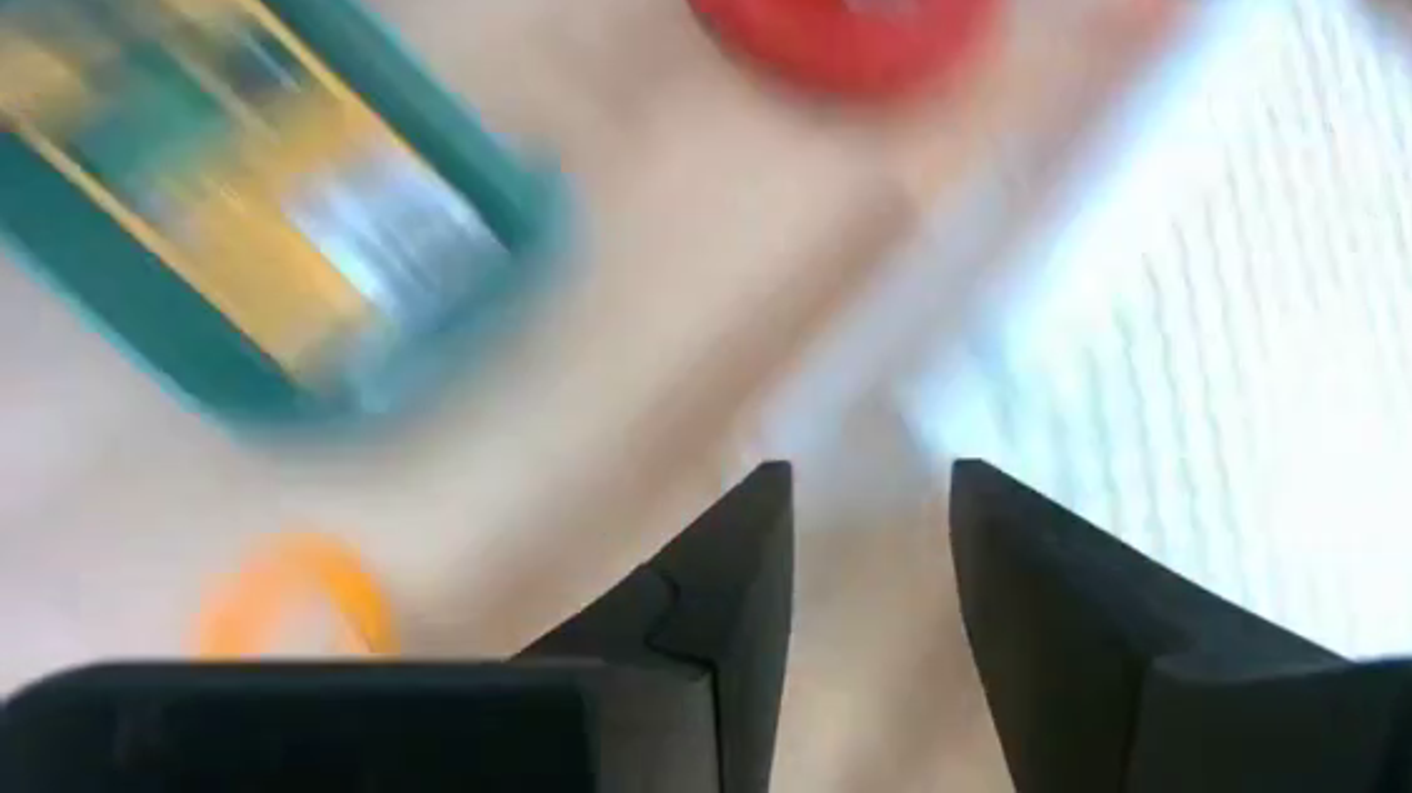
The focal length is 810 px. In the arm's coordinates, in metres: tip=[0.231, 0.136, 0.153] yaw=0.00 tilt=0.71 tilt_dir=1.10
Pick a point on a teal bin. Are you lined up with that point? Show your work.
Teal bin: pixel (68, 241)
Spot straight below the gripper: (653, 542)
Gap right in the image ~ -0.148 m
Gap up in the image ~ 0.064 m
Image right, in the arm's axes = (cos(yaw), sin(yaw)) = (cos(0.00), sin(0.00)) = (1.000, 0.000)
Image up, in the arm's axes = (-sin(yaw), cos(yaw)) = (0.000, 1.000)
Move = gap right * image right + gap up * image up = -0.148 * (1.000, 0.000) + 0.064 * (0.000, 1.000) = (-0.148, 0.064) m
New position = tip + move = (0.231, 0.136) + (-0.148, 0.064) = (0.083, 0.200) m
Length of the move = sqrt((-0.148)**2 + 0.064**2) = 0.161 m
Lined up (within 0.02 m)? 0.161 >= 0.02, so no
